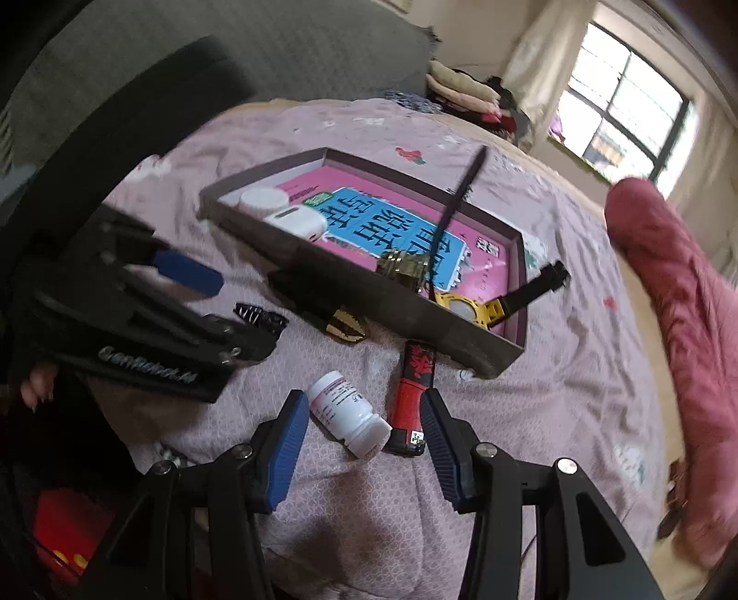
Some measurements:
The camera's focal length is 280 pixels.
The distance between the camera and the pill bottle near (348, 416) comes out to 13.9 centimetres.
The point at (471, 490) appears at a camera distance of 6.4 centimetres.
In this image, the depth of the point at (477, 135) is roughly 108.0 centimetres.
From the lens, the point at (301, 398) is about 11.1 centimetres away.
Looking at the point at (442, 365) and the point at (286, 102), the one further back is the point at (286, 102).
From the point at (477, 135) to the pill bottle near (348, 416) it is 145.4 centimetres.
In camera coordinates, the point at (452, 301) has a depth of 20.5 centimetres.
